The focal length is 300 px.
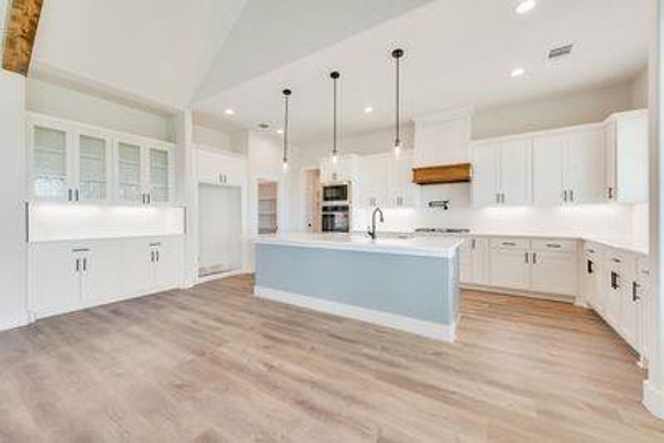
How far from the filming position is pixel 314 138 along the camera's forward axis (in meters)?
7.08

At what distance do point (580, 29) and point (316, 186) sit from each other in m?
5.47

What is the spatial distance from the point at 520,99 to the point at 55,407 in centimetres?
630

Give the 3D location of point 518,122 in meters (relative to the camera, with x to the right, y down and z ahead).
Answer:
(3.08, -1.63, 5.04)

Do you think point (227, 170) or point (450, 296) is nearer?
point (450, 296)

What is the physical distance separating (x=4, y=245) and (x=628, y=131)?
7461 millimetres

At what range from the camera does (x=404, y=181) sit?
5.80 m

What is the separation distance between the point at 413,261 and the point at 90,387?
9.38ft

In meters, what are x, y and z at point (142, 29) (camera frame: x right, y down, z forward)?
(-2.40, -2.44, 3.86)

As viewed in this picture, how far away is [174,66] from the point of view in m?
4.46

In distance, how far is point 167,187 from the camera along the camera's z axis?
5.20 m

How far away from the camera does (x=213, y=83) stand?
463 centimetres

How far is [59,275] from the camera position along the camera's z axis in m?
3.82

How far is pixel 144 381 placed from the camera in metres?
2.26

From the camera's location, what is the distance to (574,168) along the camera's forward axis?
4.35 metres

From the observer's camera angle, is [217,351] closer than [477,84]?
Yes

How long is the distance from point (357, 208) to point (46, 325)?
494 centimetres

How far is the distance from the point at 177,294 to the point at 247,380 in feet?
10.2

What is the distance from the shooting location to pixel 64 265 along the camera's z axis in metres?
3.86

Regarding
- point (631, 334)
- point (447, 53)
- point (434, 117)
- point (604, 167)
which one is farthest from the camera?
point (434, 117)

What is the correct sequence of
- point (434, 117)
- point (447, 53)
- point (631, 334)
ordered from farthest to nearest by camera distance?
point (434, 117), point (447, 53), point (631, 334)

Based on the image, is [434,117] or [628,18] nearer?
[628,18]

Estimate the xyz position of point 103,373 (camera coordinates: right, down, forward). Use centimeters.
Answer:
(-178, 118, 237)
